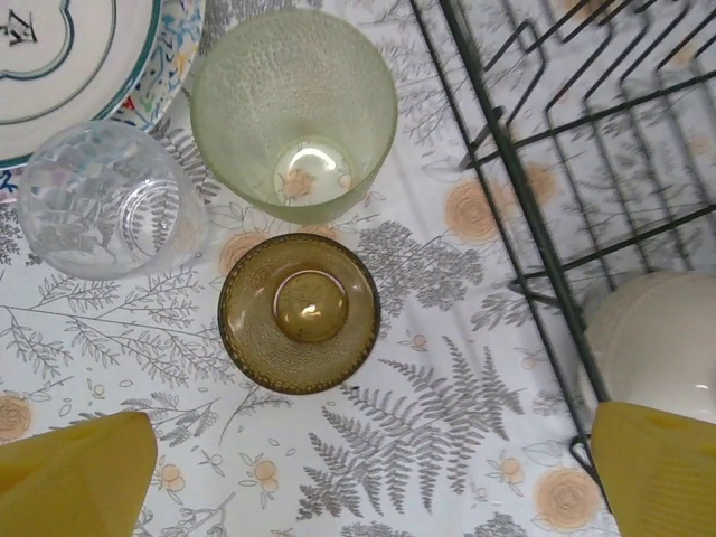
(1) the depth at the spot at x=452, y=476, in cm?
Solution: approximately 27.5 cm
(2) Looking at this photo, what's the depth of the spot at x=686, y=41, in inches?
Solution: approximately 11.5 in
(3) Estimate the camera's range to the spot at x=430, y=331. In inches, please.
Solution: approximately 11.0 in
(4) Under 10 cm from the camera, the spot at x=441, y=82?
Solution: nope
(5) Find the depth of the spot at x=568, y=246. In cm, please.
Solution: approximately 28.5 cm
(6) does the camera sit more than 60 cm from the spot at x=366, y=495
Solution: nope
